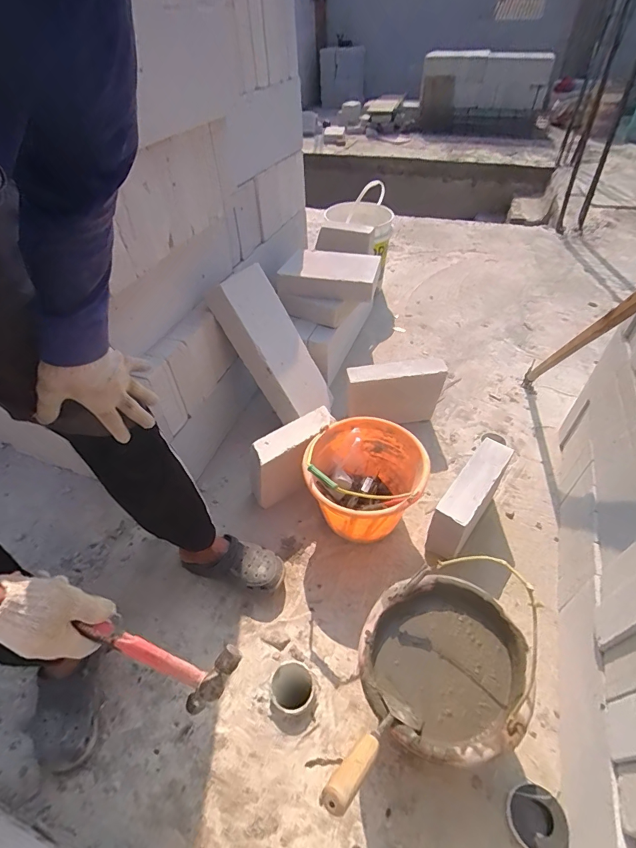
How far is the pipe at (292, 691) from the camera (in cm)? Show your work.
Opposite edges: (292, 660), (292, 715)
Real size ≈ 11.0 cm
Size in the image = 715 - 660 = 55 px
Focal length ≈ 410 px
Depth = focal length * real size / size in the image = 410 * 11.0 / 55 = 82.0 cm
